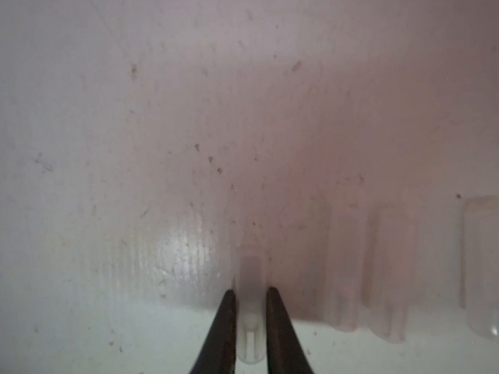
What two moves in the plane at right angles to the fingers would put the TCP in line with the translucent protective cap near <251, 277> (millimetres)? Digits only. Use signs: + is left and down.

[1, -9]

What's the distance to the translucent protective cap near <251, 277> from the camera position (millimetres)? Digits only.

94

